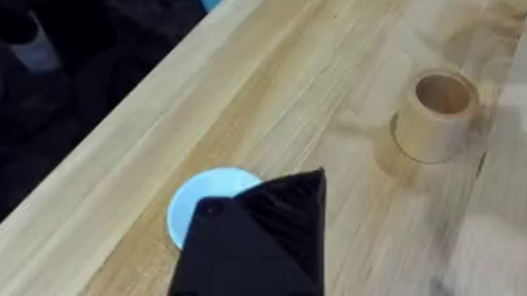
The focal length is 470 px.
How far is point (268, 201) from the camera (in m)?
0.164
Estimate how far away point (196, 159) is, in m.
0.400
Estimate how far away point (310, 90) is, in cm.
45.4
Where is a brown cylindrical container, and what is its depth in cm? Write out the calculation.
Pixel: (434, 138)
Edge pixels: (419, 159), (451, 71)
Apparent size = sqrt((451 - 419)^2 + (159 - 71)^2) = 94 px
Actual size ≈ 7.8 cm
Depth = focal length * actual size / apparent size = 470 * 7.8 / 94 = 39.0 cm
